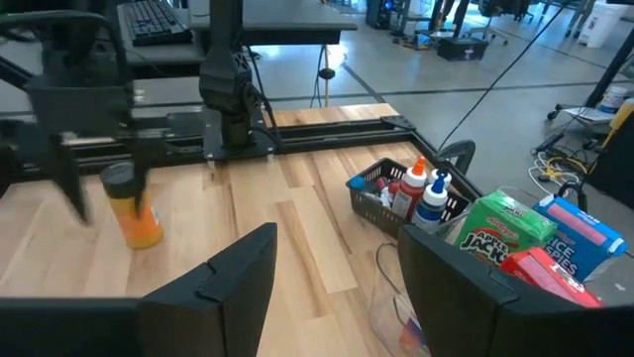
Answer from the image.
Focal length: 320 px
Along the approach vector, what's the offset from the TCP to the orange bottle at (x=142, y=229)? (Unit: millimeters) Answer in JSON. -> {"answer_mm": 260}
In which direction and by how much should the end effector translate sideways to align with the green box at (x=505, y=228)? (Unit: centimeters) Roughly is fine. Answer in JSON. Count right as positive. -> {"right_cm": 20}
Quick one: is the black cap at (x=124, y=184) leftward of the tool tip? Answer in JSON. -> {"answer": true}
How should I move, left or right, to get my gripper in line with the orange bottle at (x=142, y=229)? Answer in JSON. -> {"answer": "left"}
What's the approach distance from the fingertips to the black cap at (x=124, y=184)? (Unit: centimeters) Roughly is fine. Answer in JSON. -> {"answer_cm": 22}
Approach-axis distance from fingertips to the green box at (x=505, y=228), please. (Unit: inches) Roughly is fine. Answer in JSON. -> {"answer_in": 8}
